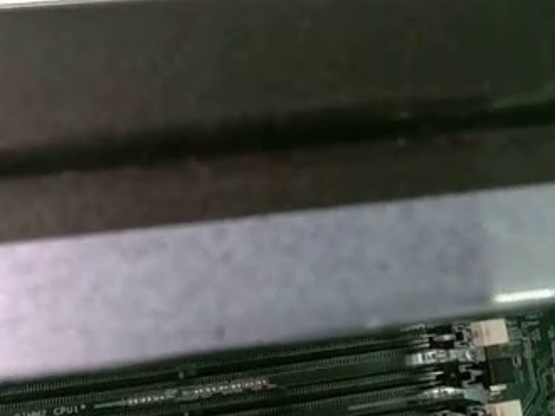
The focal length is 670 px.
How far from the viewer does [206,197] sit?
0.03 meters

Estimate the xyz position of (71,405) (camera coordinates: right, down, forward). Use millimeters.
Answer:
(-53, 51, 170)

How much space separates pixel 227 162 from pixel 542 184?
0.057ft

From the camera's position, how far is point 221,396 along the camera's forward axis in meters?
0.17

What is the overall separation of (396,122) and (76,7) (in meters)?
0.02

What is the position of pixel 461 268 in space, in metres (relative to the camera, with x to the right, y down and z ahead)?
(0.010, 0.003, 0.035)

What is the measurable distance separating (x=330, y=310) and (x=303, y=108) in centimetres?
1.0

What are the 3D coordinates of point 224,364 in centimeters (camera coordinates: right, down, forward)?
(-1.4, 4.2, 17.7)

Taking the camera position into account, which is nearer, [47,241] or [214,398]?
[47,241]

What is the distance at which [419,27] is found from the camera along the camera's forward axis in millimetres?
36

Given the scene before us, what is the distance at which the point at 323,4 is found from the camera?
0.04 metres

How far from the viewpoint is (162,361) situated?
3.2cm

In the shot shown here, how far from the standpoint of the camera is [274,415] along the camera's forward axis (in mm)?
176

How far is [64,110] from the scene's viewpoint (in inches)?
1.26

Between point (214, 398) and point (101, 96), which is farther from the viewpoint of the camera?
point (214, 398)

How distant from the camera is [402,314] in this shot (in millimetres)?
34

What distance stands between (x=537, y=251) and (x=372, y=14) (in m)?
0.02

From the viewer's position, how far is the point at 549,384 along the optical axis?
0.623 ft

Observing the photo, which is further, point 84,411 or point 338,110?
point 84,411

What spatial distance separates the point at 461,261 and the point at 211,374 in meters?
0.15
